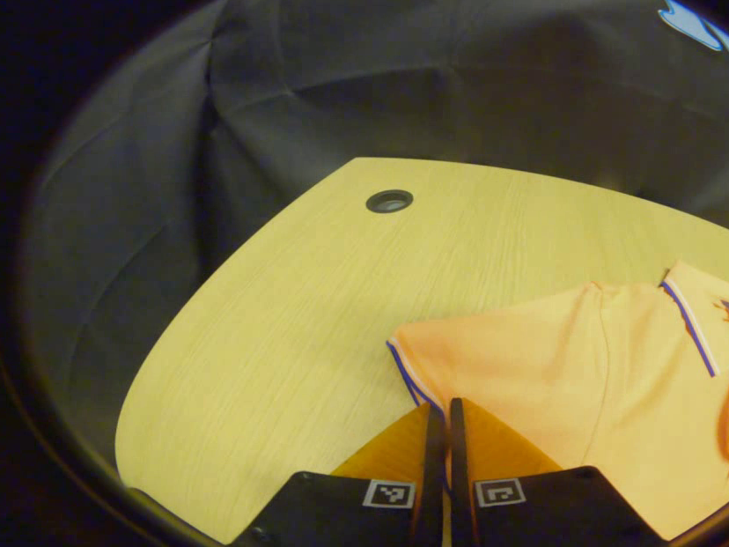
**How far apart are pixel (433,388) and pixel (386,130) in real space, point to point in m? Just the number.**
0.412

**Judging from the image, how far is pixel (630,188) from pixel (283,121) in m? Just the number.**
0.615

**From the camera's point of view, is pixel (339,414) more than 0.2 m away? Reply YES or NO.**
NO.

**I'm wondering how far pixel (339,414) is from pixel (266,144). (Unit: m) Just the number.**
0.592

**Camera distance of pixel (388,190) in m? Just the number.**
0.321

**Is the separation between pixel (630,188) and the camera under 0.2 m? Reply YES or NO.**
NO.

